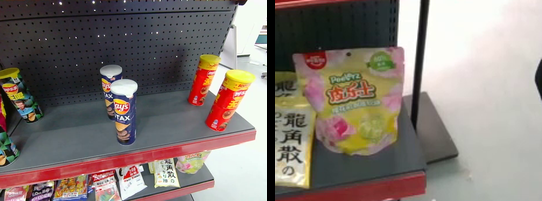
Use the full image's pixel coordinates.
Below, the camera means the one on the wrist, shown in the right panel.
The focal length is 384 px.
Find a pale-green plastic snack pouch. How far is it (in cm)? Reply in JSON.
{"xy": [352, 101], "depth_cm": 64.3}
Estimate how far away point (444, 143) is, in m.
1.366
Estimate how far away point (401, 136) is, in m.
0.748
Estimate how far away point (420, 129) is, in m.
1.410
